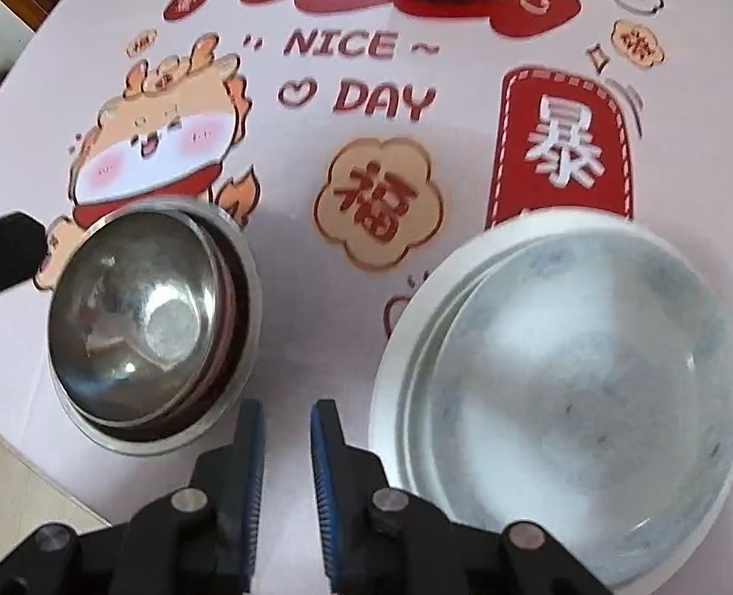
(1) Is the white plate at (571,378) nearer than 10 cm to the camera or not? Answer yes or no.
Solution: No.
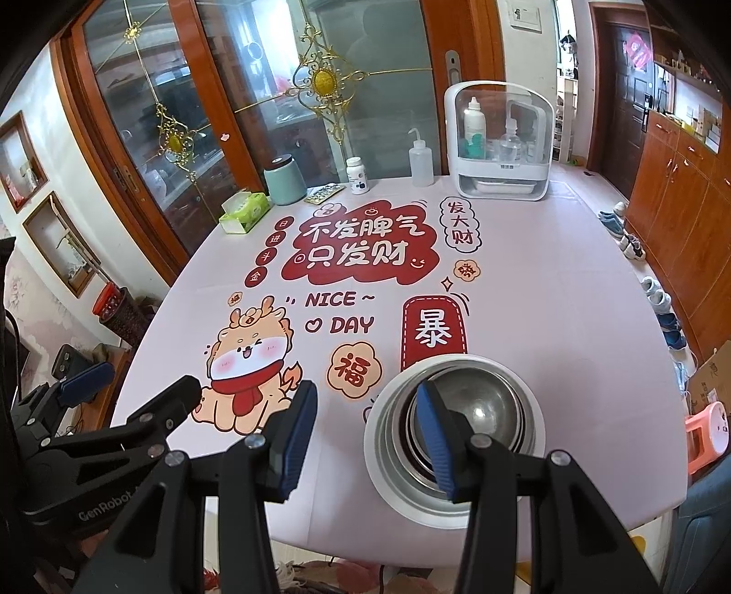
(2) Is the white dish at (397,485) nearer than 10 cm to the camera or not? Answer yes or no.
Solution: No.
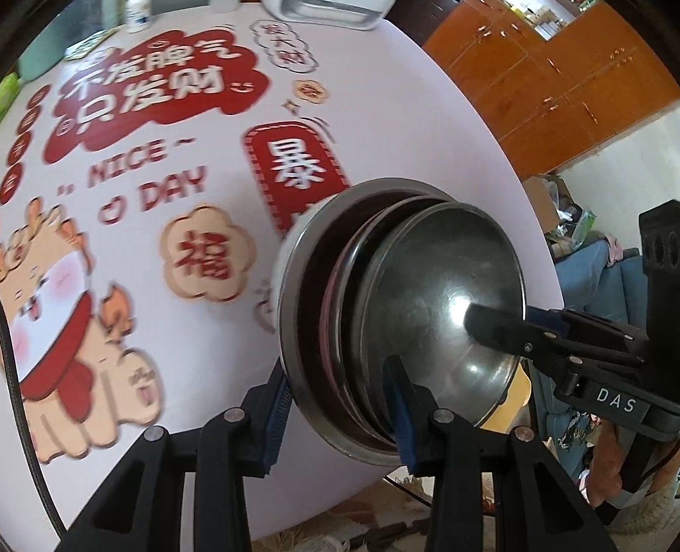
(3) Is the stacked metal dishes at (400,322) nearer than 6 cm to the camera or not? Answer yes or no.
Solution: No.
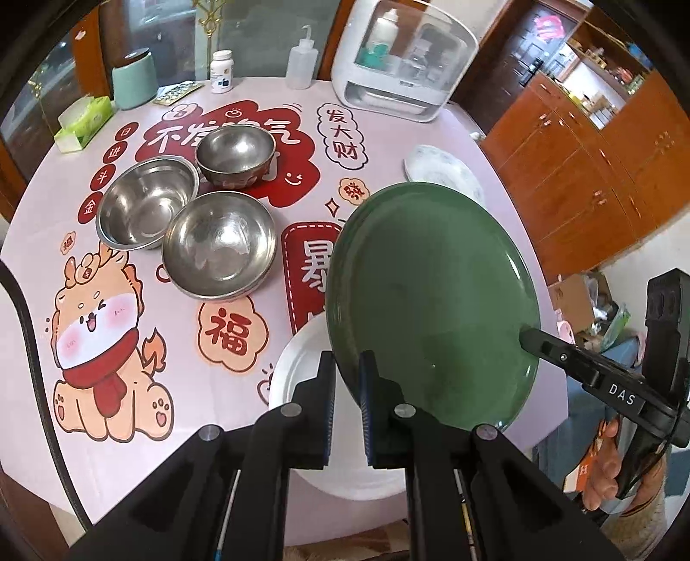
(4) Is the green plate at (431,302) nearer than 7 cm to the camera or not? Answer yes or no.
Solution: No.
